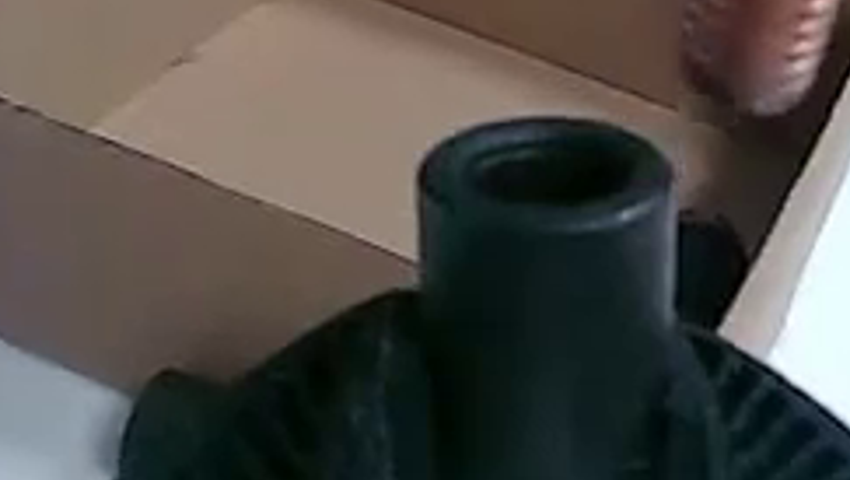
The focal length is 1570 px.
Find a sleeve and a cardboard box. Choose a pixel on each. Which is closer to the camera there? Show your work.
Sleeve: at (550, 369), depth ≈ 11.8 cm
Cardboard box: at (75, 218), depth ≈ 25.5 cm
Comparison: 11.8 < 25.5
Closer: sleeve
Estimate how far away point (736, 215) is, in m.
0.348
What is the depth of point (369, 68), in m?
0.370
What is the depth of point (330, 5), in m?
0.390
